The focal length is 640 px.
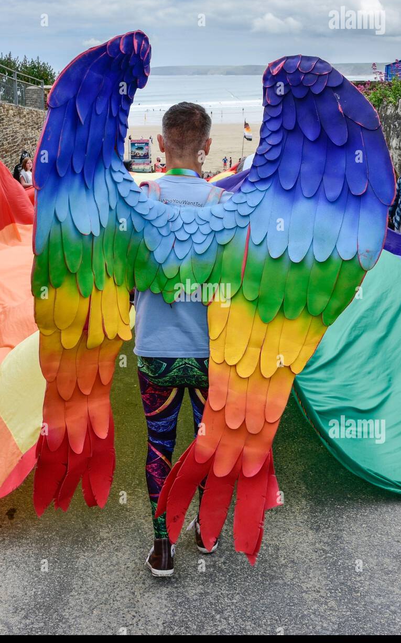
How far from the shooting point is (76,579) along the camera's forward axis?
233 centimetres

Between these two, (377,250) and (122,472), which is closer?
(377,250)

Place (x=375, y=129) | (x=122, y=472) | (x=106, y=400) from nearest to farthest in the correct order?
(x=375, y=129) → (x=106, y=400) → (x=122, y=472)

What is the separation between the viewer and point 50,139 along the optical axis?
1.77m

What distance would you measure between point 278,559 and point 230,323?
1.04 metres

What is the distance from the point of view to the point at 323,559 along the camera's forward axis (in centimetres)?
247

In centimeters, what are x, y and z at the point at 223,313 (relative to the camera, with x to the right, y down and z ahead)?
(7, -3, 203)

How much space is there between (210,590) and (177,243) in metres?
1.24

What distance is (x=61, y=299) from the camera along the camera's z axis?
77.1 inches

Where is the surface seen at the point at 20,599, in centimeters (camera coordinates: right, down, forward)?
(-63, 97, 223)

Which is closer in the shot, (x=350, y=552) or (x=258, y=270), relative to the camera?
(x=258, y=270)

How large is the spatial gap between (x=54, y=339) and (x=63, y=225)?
1.27 ft

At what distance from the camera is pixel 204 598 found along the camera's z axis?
2248mm

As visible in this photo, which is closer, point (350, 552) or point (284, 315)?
point (284, 315)

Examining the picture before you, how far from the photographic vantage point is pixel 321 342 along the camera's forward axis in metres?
3.56

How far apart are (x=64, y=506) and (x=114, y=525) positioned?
17.5 inches

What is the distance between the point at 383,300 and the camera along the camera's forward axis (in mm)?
3438

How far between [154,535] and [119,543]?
16 centimetres

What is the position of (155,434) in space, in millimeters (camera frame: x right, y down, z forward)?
(-162, 407, 2300)

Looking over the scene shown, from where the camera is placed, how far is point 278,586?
232 cm

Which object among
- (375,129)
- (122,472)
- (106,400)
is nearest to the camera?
(375,129)

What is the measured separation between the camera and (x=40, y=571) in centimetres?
238

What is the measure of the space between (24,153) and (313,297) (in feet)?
30.1
